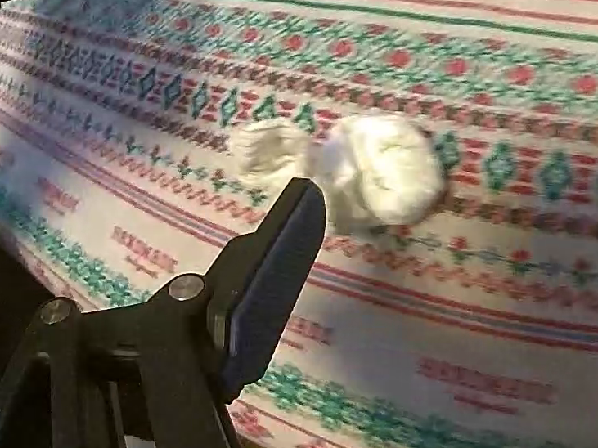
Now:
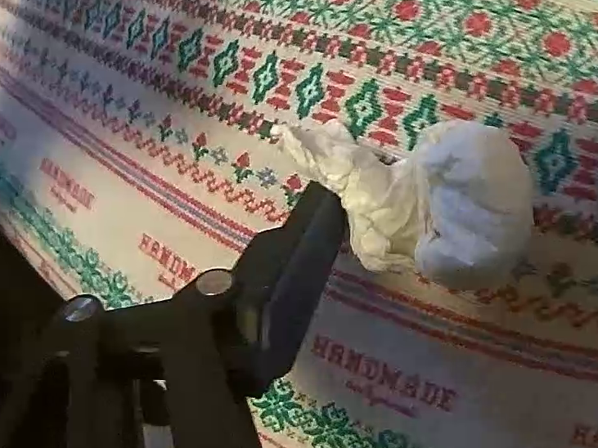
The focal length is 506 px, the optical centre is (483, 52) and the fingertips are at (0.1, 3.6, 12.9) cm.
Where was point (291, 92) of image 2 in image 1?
[217, 109]
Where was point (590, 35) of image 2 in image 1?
[424, 50]
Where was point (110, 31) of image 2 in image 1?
[87, 73]
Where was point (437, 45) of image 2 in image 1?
[314, 66]
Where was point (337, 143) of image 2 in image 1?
[244, 141]
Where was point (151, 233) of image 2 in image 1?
[134, 232]
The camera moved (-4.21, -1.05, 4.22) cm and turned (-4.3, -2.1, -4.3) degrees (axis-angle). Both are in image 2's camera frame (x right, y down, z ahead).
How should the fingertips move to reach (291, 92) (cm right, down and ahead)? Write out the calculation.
Match in image 1: (217, 109)
Lens distortion: too large to triangulate
Depth ≈ 14.0 cm
Right of the camera ≈ -5.6 cm
Down from the camera ≈ 1.2 cm
Offset = (right, down, depth) - fingertips = (-5.6, 1.2, 14.0) - (0.1, 3.6, 12.9) = (-5.7, -2.4, 1.1) cm
If I closed now, would that point be between the fingertips? no
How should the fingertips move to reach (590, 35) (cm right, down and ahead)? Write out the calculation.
Match in image 1: (424, 50)
Lens distortion: small
Corrected for the turn = (424, 50) rotated by (4.3, 2.1, 4.3) degrees = (444, 8)
Disparity in x = 444 - 590 = -146 px
Pixels from centre = 444 - 483 = -39 px
Depth = (focal length × move right - pixels from centre × move ahead) / disparity = (506 × (-4.21) - (-39) × 4.22) / (-146) = (-2130.26 - (-164.58)) / (-146) = -1965.68 / (-146) = 13.5 cm
Right of the camera = (x - centre x) × depth / focal length = (590 - 483) × 13.5 / 506 = 2.9 cm
Down from the camera = (y - centre y) × depth / focal length = (35 - 52) × 13.5 / 506 = -0.5 cm
Offset = (right, down, depth) - fingertips = (2.9, -0.5, 13.5) - (0.1, 3.6, 12.9) = (2.8, -4.1, 0.6) cm
If I closed now, would that point be between the fingertips? no
